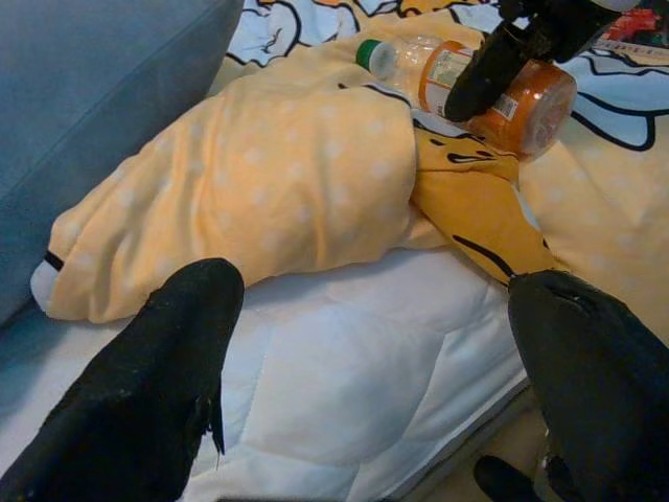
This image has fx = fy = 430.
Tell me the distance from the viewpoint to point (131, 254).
25.6 centimetres.
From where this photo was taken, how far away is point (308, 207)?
24.8 centimetres.
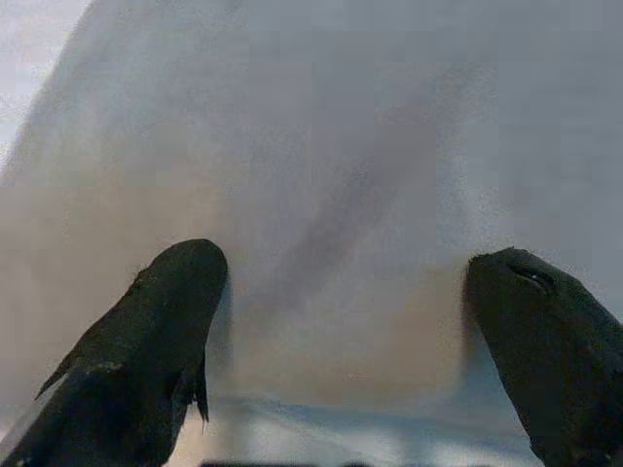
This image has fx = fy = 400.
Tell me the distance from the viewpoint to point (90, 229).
11.4 centimetres.
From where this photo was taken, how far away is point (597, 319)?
6.8 centimetres.
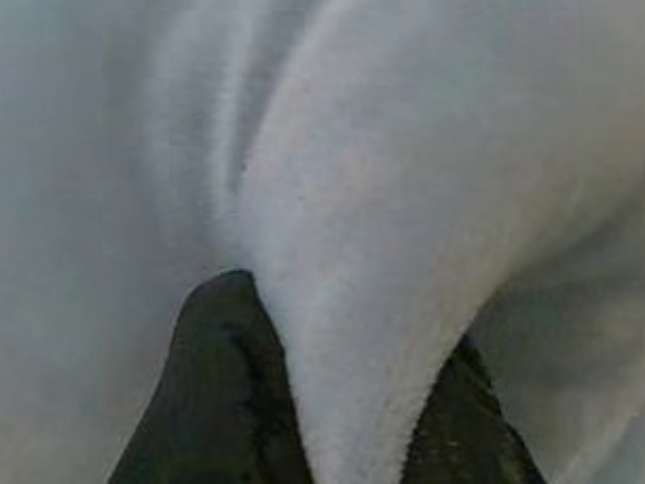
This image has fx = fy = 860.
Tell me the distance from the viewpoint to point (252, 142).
9.2 centimetres.
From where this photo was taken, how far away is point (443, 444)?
6.8 centimetres.
